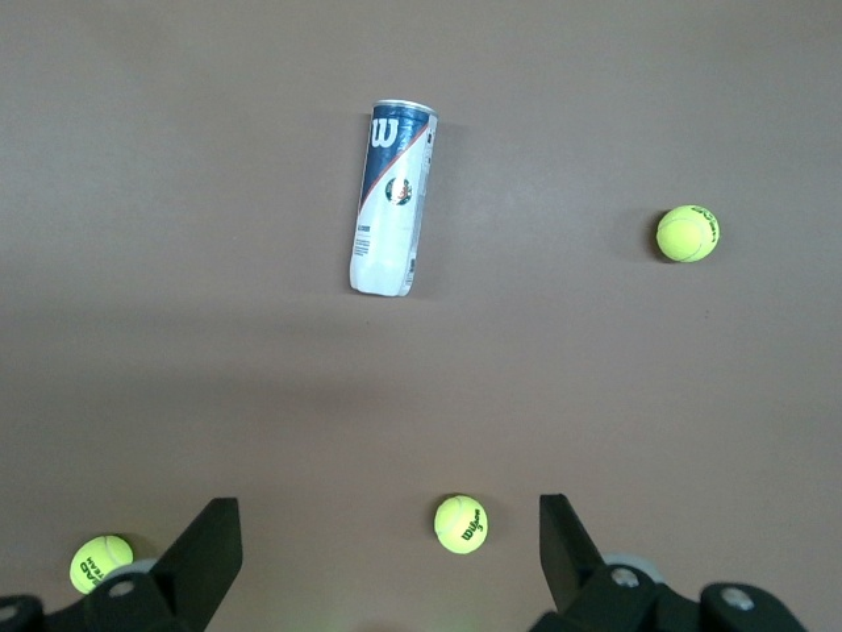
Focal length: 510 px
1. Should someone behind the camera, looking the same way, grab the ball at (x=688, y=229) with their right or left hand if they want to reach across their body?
left
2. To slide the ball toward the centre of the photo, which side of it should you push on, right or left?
right
